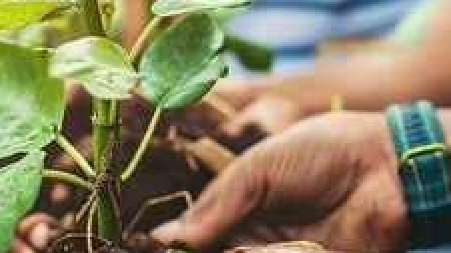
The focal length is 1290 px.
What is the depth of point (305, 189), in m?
0.576
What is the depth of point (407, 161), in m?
0.572
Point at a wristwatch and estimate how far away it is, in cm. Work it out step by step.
Position in the image: (425, 173)
Edges: (409, 103), (443, 243)
Size in the image = √((443 - 409)² + (243 - 103)²) = 144 px
Physical size ≈ 6.4 cm
Depth = focal length · physical size / size in the image = 1290 · 6.4 / 144 = 57.3 cm
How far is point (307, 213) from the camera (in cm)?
59.3
